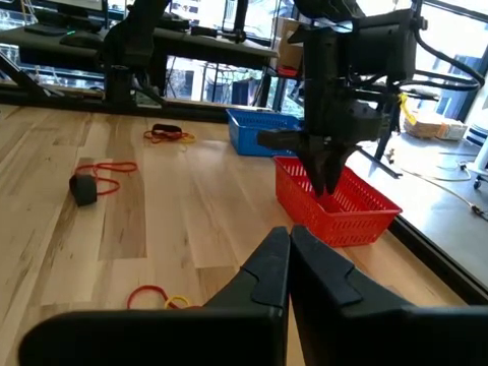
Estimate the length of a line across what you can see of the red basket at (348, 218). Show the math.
Real size ≈ 16.8 cm
Edges: (274, 158), (377, 238)
Apparent size = √((377 - 274)² + (238 - 158)²) = 130 px
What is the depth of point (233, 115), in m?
0.67
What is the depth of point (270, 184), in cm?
52.0
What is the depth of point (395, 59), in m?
0.35
